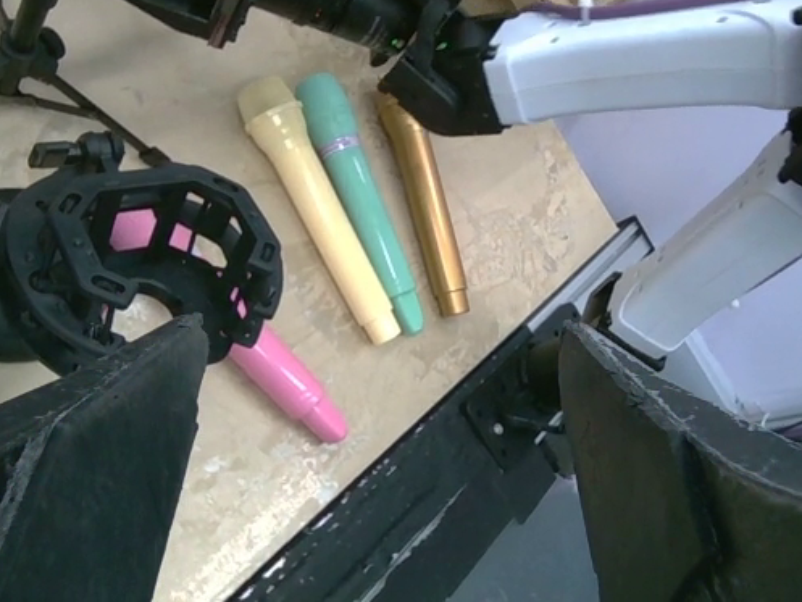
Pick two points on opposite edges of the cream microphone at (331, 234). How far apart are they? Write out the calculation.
Actual size ≈ 22.9 cm
Edge pixels: (256, 83), (385, 341)
Size in the image = √((385 - 256)² + (341 - 83)²) = 288 px
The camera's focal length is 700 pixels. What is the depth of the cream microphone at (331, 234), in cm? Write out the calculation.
Distance from the camera = focal length × actual size / size in the image = 700 × 22.9 / 288 = 55.7 cm
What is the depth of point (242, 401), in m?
0.487
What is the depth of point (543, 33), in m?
0.416
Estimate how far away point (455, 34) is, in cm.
44.3
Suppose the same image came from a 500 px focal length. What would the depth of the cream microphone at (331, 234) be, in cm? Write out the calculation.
Distance from the camera = focal length × actual size / size in the image = 500 × 22.9 / 288 = 39.8 cm
